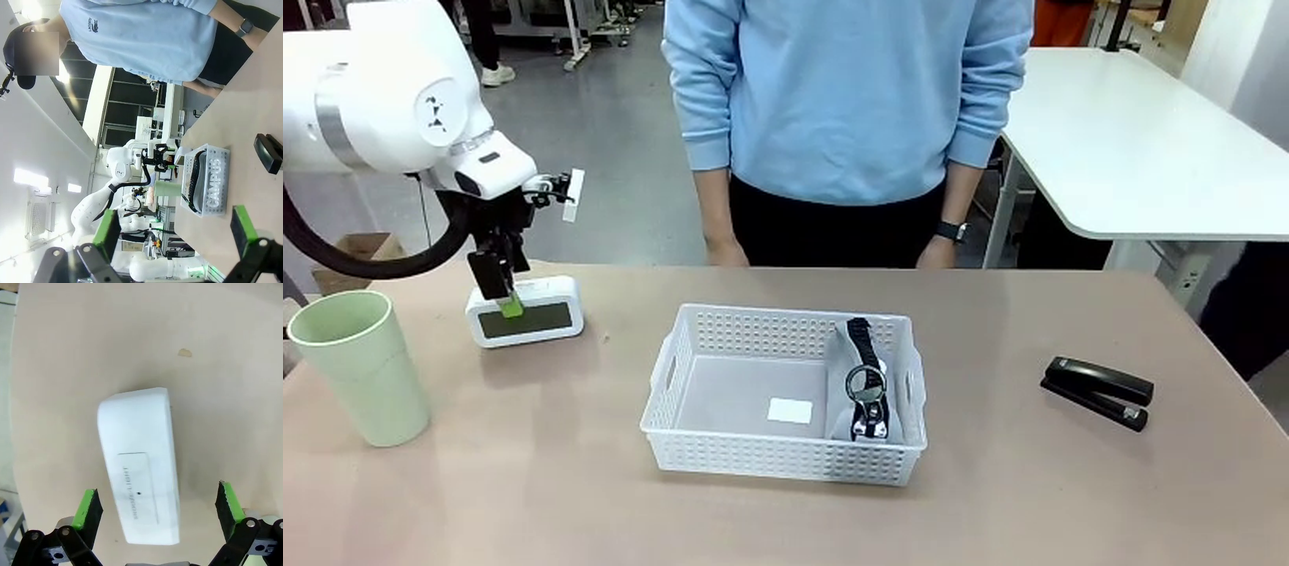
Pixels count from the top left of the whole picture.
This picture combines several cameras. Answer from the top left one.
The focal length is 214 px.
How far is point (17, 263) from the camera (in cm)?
193.1
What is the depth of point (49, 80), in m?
2.857
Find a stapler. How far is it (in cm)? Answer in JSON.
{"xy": [276, 155], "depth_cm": 32.3}
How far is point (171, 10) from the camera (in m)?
0.560
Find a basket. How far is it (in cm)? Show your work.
Location: (217, 204)
Endpoints: (202, 216), (207, 144)
Size in pixels = sqrt((207 - 202)**2 + (216 - 144)**2) = 72 px
Actual size ~ 20.5 cm
Depth = focal length * actual size / size in pixels = 214 * 20.5 / 72 = 60.9 cm
